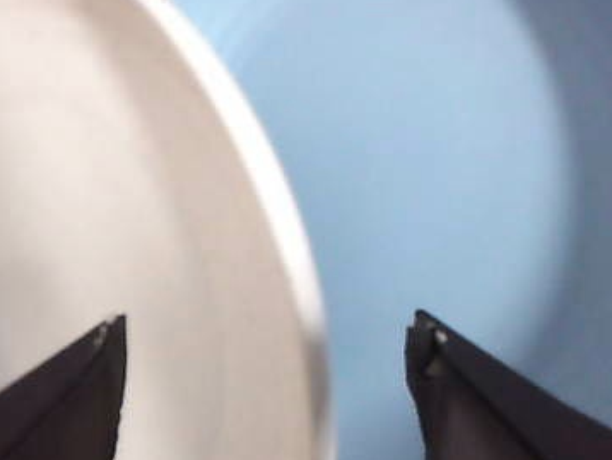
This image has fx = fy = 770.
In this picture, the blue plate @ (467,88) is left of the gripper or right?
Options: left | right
right
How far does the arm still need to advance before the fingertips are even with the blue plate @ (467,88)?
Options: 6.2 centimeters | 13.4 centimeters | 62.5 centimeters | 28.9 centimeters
13.4 centimeters
